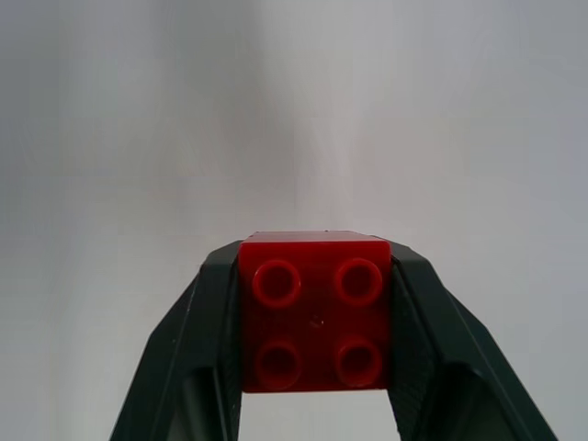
[request] Say which is more distant from the camera: the surface at (68, 357) or the red cube at pixel (314, 310).
[reply] The surface at (68, 357).
[request] Is the surface at (166, 161) nearer the camera than the surface at (277, 289) is?
[reply] No.
[request] Could you tell me how far apart the red cube at pixel (314, 310) and the surface at (68, 357) really are?
[reply] 15.1 centimetres.
[request] Between the surface at (378, 310) and the surface at (262, 120), which is at greater depth?
[reply] The surface at (262, 120).
